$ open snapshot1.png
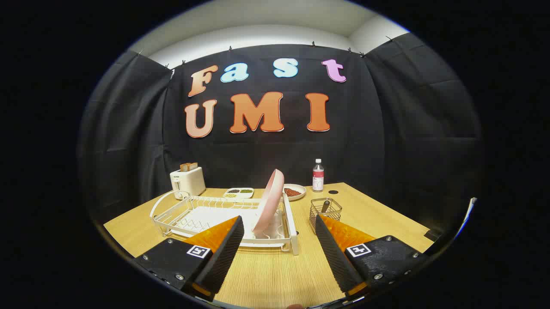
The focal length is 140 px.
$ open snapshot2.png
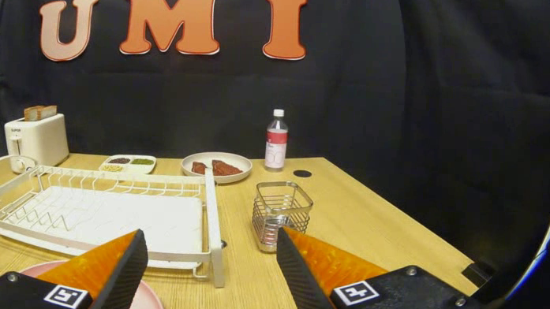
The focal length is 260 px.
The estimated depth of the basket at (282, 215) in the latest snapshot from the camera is 36.3 centimetres.
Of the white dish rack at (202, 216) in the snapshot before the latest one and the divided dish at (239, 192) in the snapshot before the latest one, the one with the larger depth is the divided dish.
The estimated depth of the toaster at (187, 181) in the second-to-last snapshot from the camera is 56.7 centimetres.
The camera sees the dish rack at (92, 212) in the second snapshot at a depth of 37.9 centimetres.
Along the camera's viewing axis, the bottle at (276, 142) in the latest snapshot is 72.9 centimetres out.
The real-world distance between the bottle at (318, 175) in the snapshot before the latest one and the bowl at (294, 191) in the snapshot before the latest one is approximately 15.3 centimetres.
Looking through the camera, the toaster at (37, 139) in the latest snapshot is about 43.7 centimetres away.
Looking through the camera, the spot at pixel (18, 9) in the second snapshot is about 47.7 centimetres away.
